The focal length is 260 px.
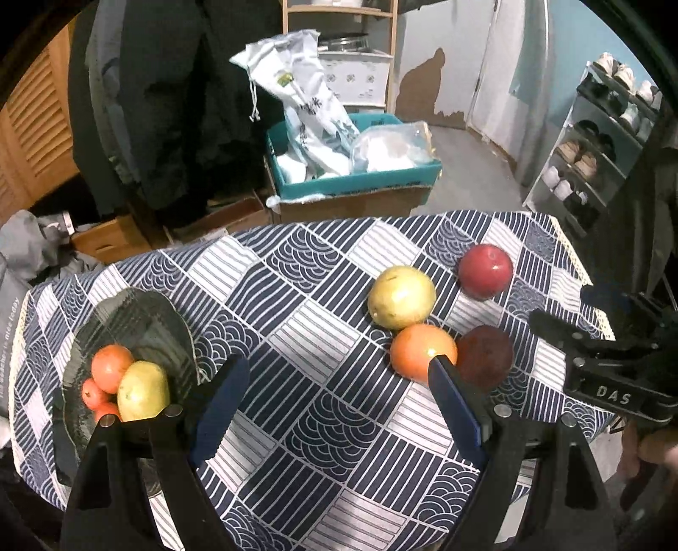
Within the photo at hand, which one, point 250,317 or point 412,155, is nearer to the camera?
point 250,317

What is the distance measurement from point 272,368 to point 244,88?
0.503 metres

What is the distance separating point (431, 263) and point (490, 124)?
1.681 m

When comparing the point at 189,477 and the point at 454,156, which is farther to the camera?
the point at 454,156

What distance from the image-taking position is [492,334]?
229 mm

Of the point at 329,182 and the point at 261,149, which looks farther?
the point at 261,149

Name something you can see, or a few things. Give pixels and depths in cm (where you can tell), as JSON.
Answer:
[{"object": "dark glass bowl", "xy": [140, 321]}, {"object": "yellow-green fruit", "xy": [401, 297], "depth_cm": 24.2}, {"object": "red apple", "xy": [485, 271], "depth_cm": 27.6}, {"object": "dark brown fruit", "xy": [484, 357], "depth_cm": 21.6}, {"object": "shoe rack", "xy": [601, 140]}, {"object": "patterned tablecloth", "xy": [296, 296], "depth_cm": 28.7}]

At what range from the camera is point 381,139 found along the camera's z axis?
1.564 feet

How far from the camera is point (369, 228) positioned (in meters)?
0.334

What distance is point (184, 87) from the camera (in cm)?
30.8

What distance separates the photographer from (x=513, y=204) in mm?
1029

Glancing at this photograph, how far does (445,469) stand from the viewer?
0.631 feet

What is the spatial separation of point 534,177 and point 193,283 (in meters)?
1.592

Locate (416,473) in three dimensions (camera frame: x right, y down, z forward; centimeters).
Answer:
(7.6, 18.0, 19.4)

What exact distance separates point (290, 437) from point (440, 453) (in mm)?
149

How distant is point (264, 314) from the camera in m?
0.264

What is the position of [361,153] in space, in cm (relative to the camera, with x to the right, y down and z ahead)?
(5.1, -27.2, 48.5)

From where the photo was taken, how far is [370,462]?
7.97 inches
